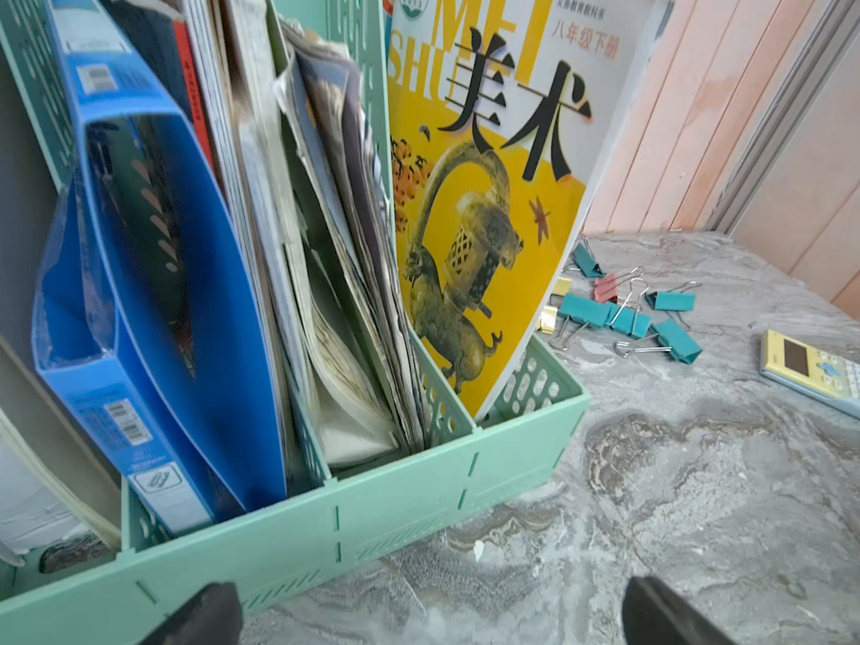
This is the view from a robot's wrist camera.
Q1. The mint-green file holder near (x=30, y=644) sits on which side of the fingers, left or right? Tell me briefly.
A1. Left.

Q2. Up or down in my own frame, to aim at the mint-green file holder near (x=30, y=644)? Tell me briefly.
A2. Needs to go down.

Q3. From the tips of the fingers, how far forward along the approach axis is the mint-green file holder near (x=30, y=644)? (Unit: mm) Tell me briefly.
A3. Approximately 31 mm.

